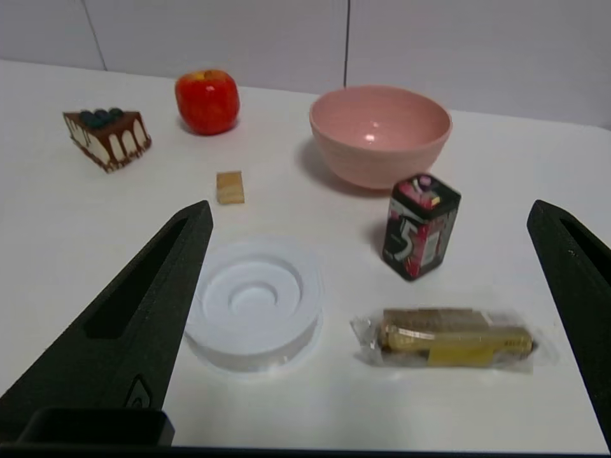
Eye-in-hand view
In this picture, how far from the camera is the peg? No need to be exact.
Not visible.
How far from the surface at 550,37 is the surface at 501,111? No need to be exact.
About 111 mm.
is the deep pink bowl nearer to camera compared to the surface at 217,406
No.
